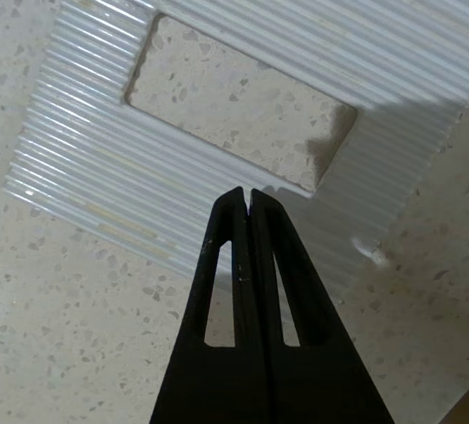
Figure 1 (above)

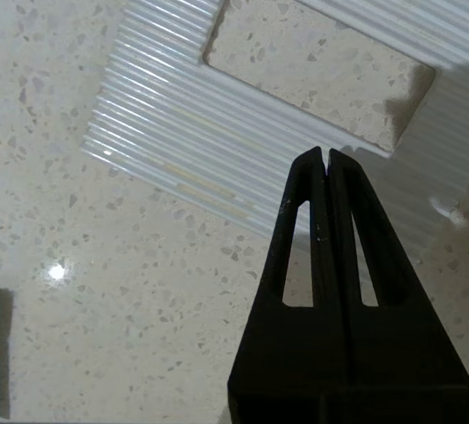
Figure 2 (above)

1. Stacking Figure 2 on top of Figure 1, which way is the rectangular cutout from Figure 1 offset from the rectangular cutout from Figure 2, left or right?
Left.
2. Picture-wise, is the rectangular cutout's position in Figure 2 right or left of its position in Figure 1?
Right.
